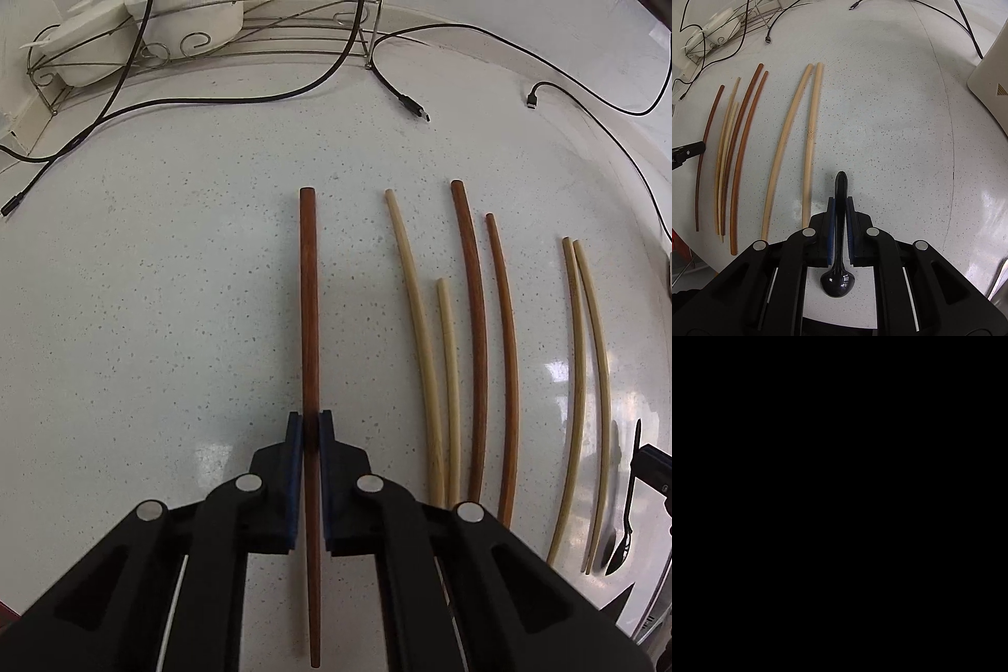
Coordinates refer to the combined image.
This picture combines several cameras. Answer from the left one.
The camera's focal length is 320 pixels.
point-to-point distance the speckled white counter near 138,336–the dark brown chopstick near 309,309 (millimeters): 84
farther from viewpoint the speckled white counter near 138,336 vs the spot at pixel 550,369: spot at pixel 550,369
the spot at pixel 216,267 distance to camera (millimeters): 143
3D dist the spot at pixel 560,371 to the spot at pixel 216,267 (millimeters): 199
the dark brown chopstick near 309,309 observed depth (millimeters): 141
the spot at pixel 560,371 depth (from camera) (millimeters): 154
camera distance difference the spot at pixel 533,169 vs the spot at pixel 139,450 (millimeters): 67
